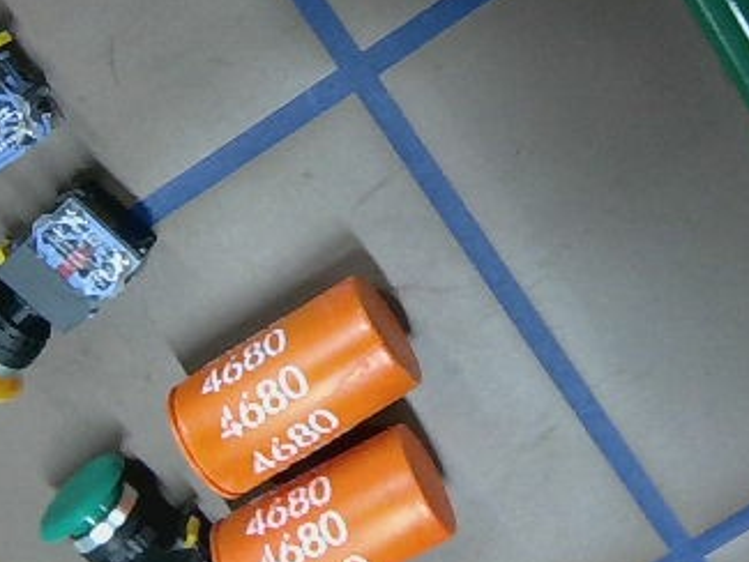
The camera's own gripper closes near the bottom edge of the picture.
| left or right from the fingertips to the orange cylinder located at x=337, y=358 | Left. |
| the green button located at x=86, y=500 sideways correction | Left 14.3 cm. |
| end effector approach distance the orange cylinder located at x=337, y=358 | 19.9 cm. |
| jaw tips to the green button located at x=86, y=500 forward along the gripper's pointing direction | 21.5 cm. |
